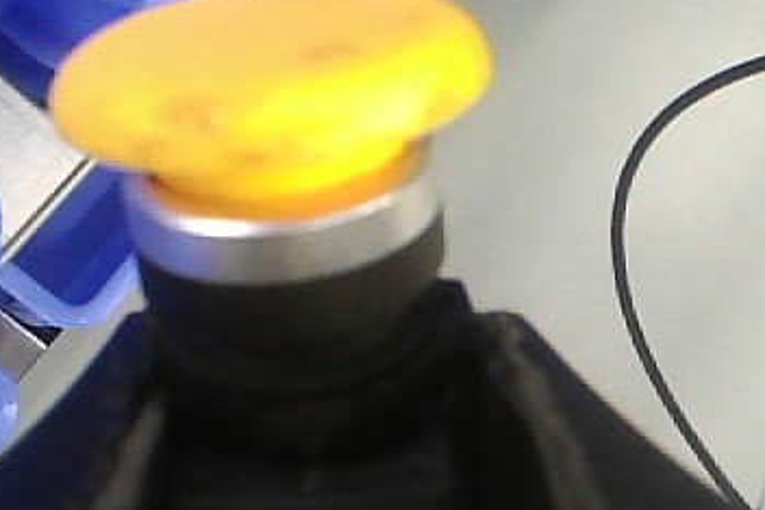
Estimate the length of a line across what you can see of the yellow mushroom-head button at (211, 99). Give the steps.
True size ≈ 4.2 cm
Edge pixels: (51, 99), (479, 99)
Size in pixels = 479 − 51 = 428 px
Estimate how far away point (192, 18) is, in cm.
11.2
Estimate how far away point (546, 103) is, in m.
1.165
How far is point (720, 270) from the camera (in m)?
1.149
